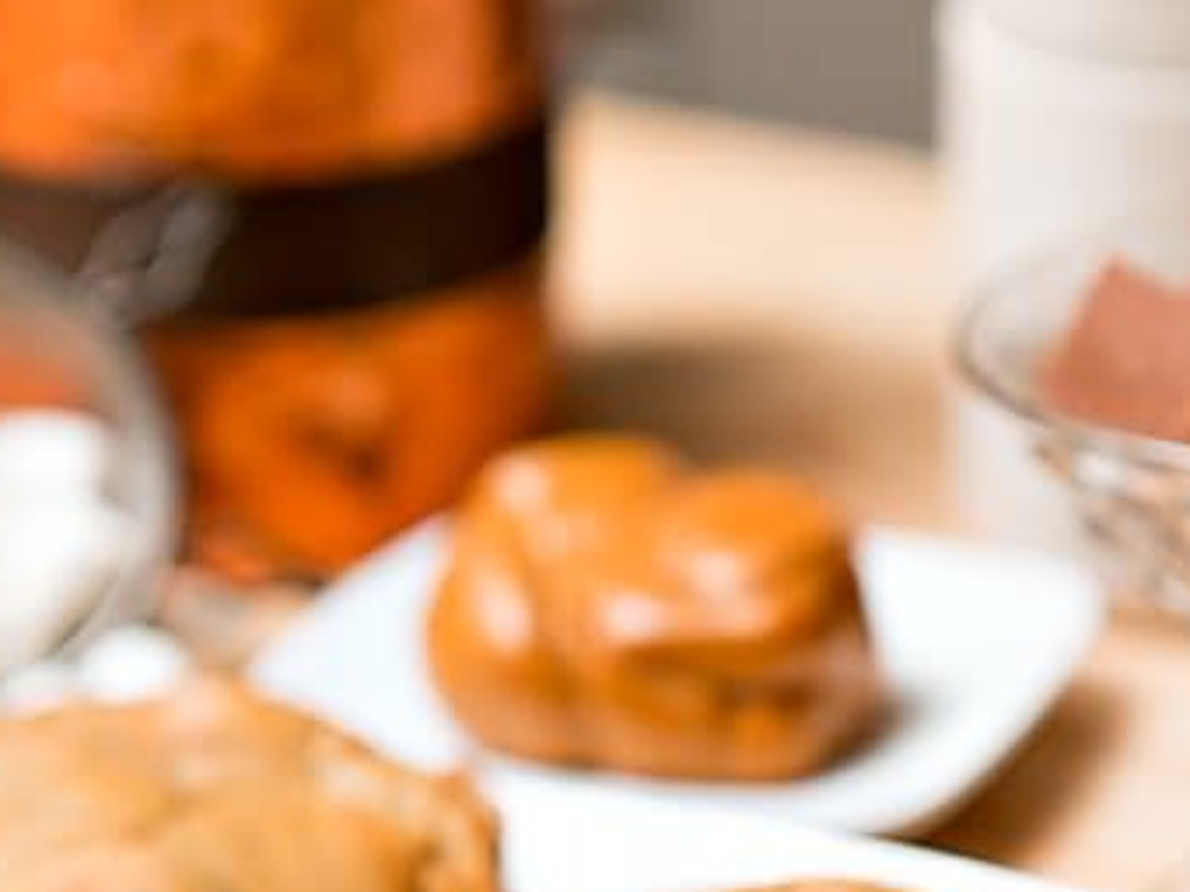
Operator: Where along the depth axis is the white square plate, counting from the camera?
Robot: That's 75.0 centimetres.
